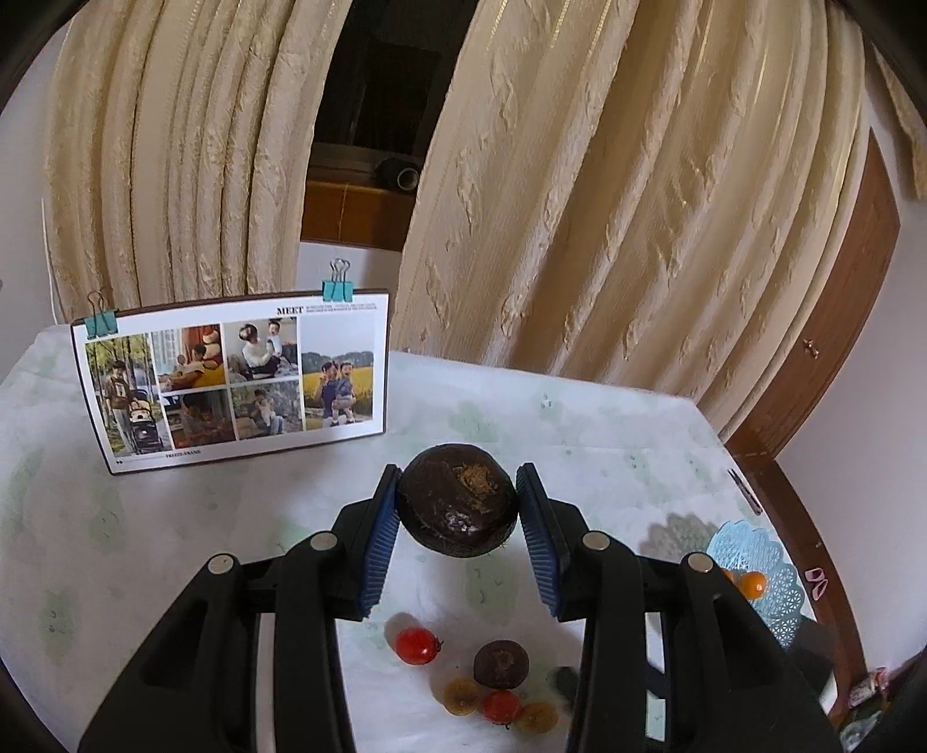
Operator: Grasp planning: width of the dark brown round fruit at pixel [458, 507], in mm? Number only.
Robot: 37
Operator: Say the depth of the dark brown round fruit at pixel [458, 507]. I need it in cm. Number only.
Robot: 10.1
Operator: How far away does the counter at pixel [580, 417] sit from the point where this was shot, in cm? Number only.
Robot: 46.5
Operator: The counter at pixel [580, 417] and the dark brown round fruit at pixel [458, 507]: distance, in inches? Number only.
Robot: 15.7
